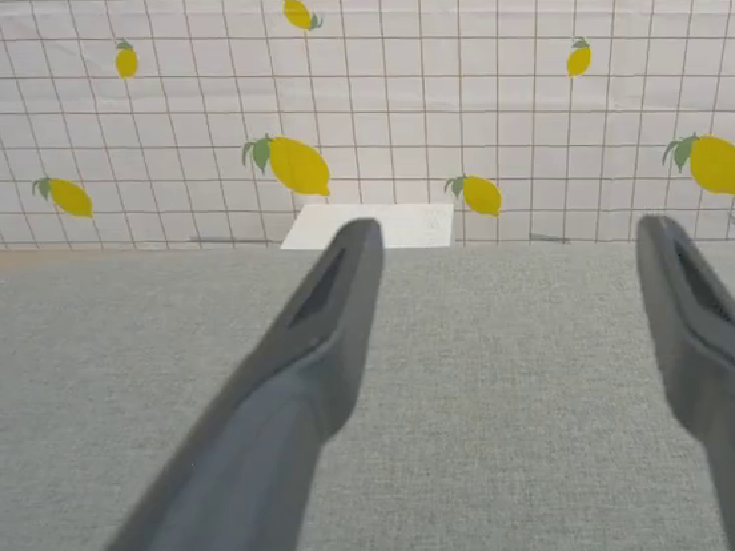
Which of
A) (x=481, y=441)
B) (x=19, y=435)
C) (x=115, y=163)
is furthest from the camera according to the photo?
(x=115, y=163)

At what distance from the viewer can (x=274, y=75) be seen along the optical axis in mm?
883

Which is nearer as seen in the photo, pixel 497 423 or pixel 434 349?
pixel 497 423

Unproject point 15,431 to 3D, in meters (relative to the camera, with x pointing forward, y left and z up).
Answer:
(0.337, 0.159, -0.070)

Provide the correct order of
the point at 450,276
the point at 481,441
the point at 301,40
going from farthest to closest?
the point at 301,40 → the point at 450,276 → the point at 481,441

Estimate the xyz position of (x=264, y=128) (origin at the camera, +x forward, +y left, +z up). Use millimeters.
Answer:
(930, 142, 207)

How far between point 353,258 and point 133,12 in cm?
87.9

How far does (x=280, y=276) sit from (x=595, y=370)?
209mm

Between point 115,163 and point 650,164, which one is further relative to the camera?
point 115,163

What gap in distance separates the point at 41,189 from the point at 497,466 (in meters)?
0.96

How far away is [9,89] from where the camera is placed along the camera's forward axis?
957mm

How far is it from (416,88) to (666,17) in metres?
0.34

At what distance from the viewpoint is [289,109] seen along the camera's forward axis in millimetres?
907

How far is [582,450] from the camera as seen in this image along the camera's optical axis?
26.9 centimetres

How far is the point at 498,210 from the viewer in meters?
0.95

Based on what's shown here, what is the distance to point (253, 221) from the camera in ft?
3.36

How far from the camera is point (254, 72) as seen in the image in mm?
885

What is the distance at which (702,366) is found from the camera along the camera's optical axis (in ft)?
0.31

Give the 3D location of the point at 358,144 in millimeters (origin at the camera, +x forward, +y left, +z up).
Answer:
(922, 11, 186)

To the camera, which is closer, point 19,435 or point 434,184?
point 19,435

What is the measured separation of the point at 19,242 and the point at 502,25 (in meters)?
0.82

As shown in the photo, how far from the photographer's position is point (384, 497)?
26.9 cm

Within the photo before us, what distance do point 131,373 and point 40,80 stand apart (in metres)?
0.73
